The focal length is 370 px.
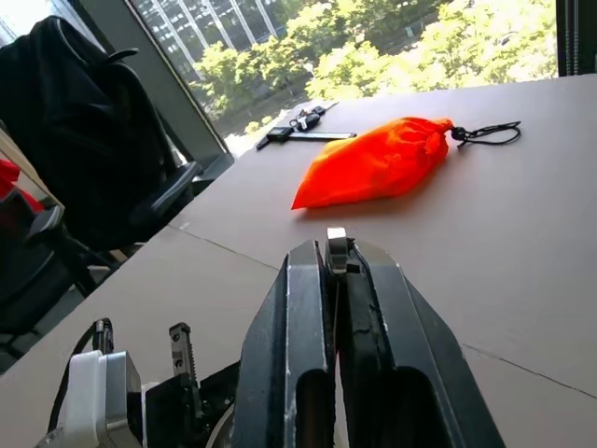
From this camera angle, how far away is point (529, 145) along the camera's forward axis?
0.409 meters

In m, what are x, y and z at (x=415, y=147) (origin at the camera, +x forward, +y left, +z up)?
(0.445, -0.149, 0.094)

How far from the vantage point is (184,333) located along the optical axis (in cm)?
25.5

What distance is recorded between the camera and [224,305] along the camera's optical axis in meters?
0.458

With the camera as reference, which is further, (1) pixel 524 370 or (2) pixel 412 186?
(2) pixel 412 186

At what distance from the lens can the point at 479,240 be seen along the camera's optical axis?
1.124ft

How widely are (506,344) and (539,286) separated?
0.191 ft

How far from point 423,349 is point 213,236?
572mm

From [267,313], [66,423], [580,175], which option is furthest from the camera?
[580,175]

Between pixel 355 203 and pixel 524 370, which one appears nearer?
pixel 524 370

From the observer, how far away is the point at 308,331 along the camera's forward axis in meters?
0.063

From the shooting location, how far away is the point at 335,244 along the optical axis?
0.085m

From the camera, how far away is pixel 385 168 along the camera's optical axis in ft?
1.469

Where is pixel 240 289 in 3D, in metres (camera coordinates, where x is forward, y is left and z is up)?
(0.468, 0.067, -0.082)

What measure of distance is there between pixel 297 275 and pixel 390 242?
1.099 ft

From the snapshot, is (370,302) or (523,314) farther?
(523,314)

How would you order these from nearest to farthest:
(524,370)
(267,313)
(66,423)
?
(267,313)
(66,423)
(524,370)

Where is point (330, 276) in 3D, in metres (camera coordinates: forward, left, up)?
(0.081, -0.008, -0.011)

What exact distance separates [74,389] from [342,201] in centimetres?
36.4

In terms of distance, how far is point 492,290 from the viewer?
29.9 cm

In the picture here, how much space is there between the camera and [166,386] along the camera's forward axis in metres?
0.221

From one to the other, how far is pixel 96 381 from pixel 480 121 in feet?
1.663

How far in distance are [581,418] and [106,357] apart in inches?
10.69
